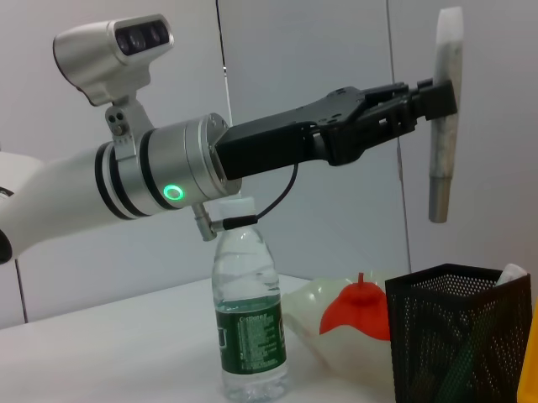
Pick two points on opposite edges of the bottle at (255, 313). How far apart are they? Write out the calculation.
True size ≈ 5.5 cm
Opposite edges: (217, 318), (280, 311)
Apparent size = sqrt((280 - 217)^2 + (318 - 311)^2) = 63 px
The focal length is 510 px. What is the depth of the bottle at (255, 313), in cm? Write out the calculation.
Depth = focal length * true size / apparent size = 510 * 5.5 / 63 = 44.5 cm
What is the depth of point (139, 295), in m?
0.89
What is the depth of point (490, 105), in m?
0.55
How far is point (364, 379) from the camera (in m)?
0.46
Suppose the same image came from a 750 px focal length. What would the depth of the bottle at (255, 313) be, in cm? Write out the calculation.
Depth = focal length * true size / apparent size = 750 * 5.5 / 63 = 65.5 cm
